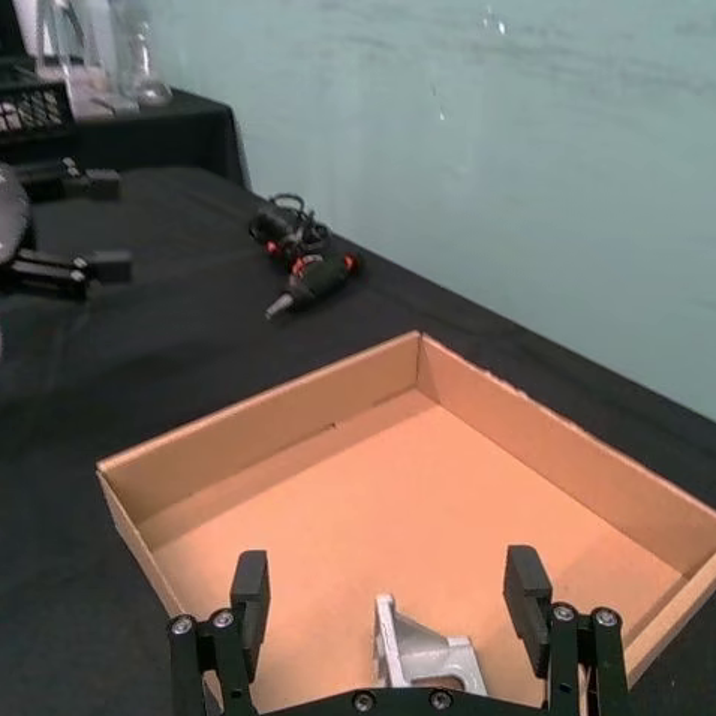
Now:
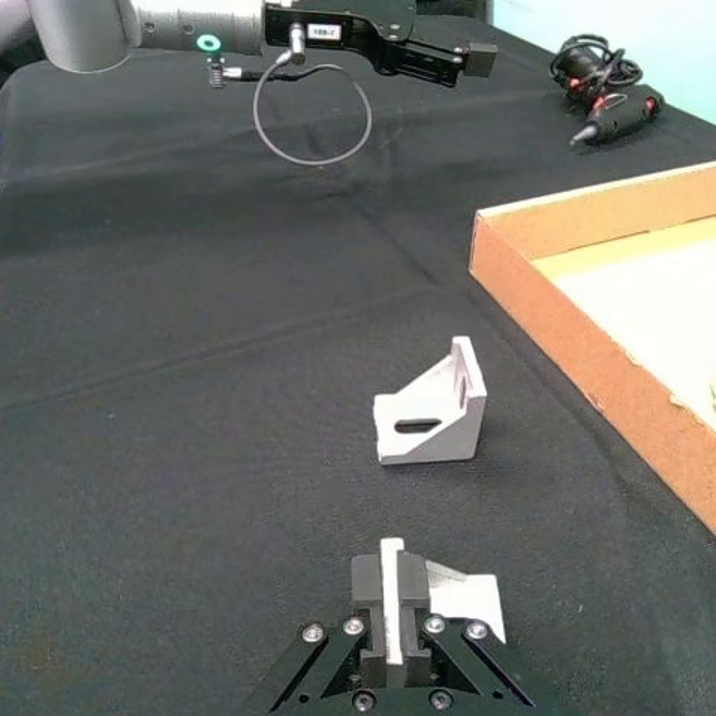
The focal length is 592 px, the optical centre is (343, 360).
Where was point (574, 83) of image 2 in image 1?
[271, 247]
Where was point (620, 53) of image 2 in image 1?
[311, 214]
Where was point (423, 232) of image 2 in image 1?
[71, 471]
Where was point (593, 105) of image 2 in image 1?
[293, 268]
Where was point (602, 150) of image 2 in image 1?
[303, 317]
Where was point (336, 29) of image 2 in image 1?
out of view
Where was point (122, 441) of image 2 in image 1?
out of view
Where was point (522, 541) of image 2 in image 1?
out of view
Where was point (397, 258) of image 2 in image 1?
[27, 520]
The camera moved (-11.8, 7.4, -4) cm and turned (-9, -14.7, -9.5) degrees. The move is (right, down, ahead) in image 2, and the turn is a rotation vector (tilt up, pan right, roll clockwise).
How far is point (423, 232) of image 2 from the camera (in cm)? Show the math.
In image 1: (71, 471)
Lens distortion: small
With the camera's turn undone = (71, 471) rotated by (9, 14.7, 9.5) degrees = (235, 342)
Parallax in x = 235 − 423 = -188 px
Pixels from centre = 235 − 343 = -108 px
Depth = (focal length × move right − pixels from centre × move ahead) ÷ parallax = (592 × (-11.8) − (-108) × (-4)) ÷ (-188) = (-6985.6 − 432) ÷ (-188) = -7417.6 ÷ (-188) = 39.5 cm
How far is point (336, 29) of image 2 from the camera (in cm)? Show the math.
In image 1: out of view, so can't triangulate
Depth by eye ≈ 37.4 cm
